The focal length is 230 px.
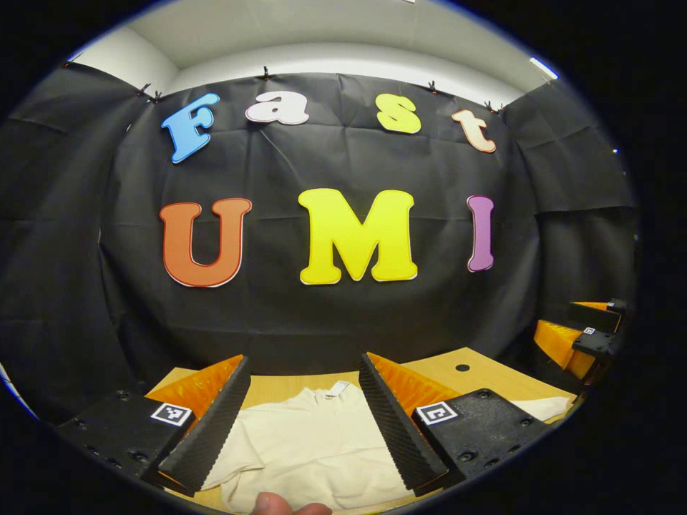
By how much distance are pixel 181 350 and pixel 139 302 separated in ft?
0.705

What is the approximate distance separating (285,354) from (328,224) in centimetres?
41.9

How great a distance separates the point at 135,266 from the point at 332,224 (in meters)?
0.611

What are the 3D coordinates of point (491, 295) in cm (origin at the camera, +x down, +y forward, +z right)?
(15.4, 71.4, 55.7)

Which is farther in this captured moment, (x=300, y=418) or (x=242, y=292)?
(x=242, y=292)

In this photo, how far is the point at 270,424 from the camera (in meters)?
0.325

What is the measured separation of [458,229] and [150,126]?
118.6 centimetres

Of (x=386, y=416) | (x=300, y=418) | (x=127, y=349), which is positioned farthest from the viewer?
(x=127, y=349)

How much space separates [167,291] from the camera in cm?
50.1

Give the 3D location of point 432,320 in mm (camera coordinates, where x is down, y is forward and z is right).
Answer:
(221, 657, 286)

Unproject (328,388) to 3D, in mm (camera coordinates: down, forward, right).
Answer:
(387, 509, -26)

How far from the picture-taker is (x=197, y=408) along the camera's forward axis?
0.060 m

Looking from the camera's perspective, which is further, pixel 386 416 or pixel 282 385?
pixel 282 385

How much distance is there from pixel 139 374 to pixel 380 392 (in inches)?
33.77

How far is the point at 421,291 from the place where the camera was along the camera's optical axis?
2.130ft

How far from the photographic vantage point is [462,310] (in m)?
0.684

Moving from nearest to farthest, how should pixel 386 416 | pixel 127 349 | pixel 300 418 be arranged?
pixel 386 416, pixel 300 418, pixel 127 349

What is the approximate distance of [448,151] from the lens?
0.709 m

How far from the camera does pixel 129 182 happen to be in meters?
0.463

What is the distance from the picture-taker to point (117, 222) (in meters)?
0.448

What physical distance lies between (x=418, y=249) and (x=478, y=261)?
240 mm

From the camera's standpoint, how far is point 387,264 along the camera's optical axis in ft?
2.064

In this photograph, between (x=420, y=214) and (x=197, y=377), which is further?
(x=420, y=214)
